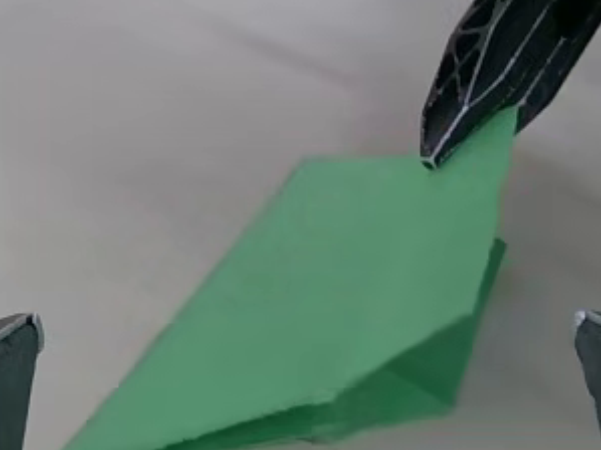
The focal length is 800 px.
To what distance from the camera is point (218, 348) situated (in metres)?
0.20

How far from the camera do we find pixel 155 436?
0.17 metres

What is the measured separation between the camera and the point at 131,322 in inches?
8.06

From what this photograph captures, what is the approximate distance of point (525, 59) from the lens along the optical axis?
0.23m

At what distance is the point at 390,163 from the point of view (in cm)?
24.8

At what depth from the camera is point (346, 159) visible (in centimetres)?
26.6

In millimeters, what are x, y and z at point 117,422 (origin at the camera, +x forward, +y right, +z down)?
(177, -42, 45)

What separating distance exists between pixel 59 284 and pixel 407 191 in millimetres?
102

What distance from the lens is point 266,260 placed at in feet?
0.75

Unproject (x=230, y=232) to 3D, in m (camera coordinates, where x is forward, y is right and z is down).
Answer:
(0.243, -0.022, 0.002)

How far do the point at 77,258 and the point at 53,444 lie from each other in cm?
6.2

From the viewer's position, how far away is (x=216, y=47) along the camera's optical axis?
32.5 cm

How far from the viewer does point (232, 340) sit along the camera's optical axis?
0.20 meters

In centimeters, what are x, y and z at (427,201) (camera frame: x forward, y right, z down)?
(22.9, 3.6, -0.6)
